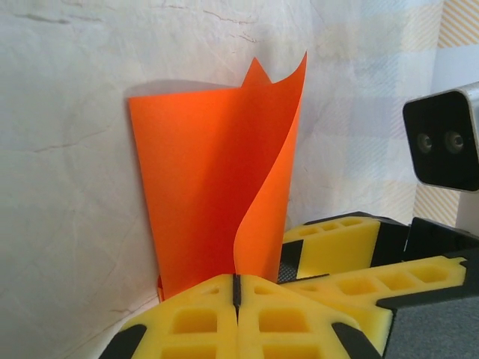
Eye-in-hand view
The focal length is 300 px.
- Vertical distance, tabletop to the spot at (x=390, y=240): 4.8 centimetres.
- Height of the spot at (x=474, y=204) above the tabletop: 7.8 centimetres.
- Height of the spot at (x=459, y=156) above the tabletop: 7.0 centimetres.
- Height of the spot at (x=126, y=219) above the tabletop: 0.0 centimetres.
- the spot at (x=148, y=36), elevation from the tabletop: 0.0 centimetres.
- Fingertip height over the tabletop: 2.2 centimetres.
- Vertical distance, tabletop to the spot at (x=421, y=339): 7.1 centimetres.
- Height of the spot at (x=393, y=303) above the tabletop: 6.3 centimetres.
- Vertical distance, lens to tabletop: 7.5 centimetres.
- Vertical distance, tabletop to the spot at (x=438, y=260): 7.0 centimetres.
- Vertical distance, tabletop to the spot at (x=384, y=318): 6.2 centimetres.
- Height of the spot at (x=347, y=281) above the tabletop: 4.8 centimetres.
